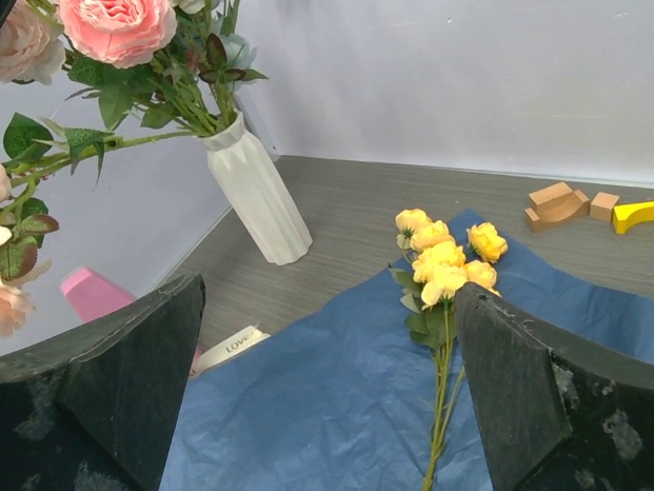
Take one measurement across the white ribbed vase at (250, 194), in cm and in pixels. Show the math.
Actual size ≈ 8.0 cm
Opposite edges: (232, 206), (280, 176)
Size in pixels = √((280 - 232)² + (206 - 176)²) = 57 px
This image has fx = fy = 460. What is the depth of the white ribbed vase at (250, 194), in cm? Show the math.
Depth = focal length · actual size / size in pixels = 460 · 8.0 / 57 = 64.6 cm
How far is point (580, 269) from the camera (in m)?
0.537
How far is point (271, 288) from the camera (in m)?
0.693
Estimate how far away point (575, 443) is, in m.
0.076
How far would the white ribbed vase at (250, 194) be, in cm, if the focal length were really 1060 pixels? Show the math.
Depth = focal length · actual size / size in pixels = 1060 · 8.0 / 57 = 148.8 cm
